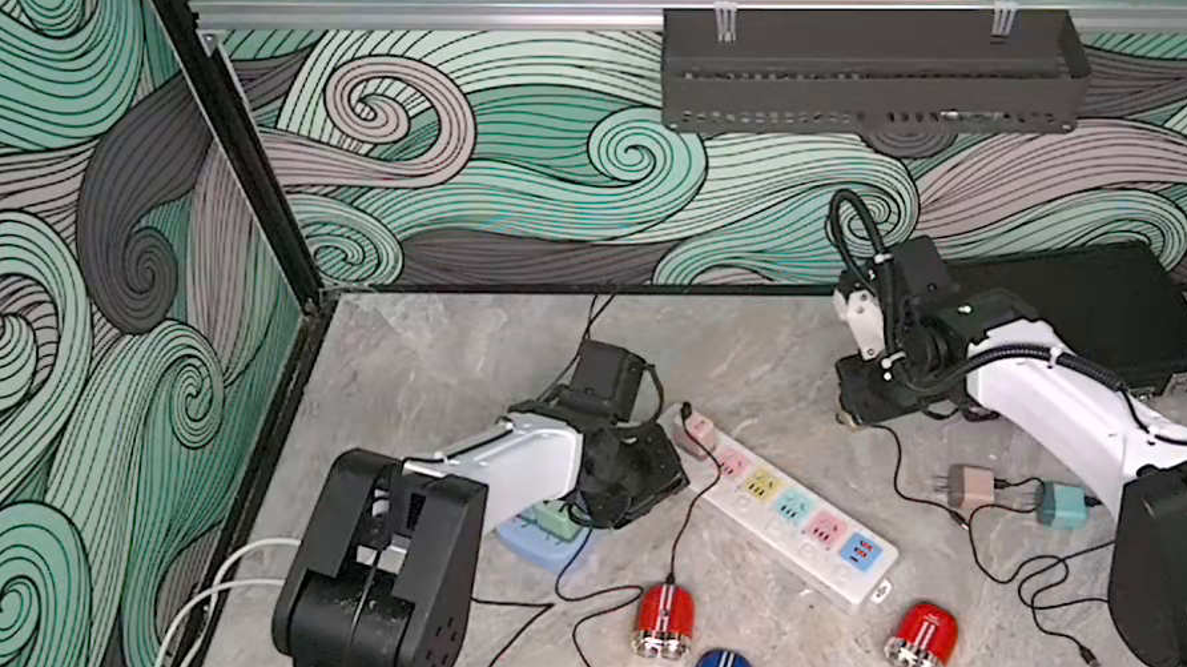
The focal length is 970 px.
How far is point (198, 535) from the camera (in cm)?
103.3
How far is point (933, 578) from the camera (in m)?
0.982
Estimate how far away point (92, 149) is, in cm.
86.1
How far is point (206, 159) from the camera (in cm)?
105.3
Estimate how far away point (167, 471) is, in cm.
97.6
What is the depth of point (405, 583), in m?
0.539
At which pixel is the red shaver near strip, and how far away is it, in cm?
(666, 614), 91.9 cm
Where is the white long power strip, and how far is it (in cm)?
(776, 518), 99.0 cm
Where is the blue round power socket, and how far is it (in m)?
(532, 545), 0.972 m
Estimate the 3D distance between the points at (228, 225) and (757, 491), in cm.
67.0
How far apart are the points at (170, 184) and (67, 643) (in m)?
0.450
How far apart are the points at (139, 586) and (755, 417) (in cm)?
64.2
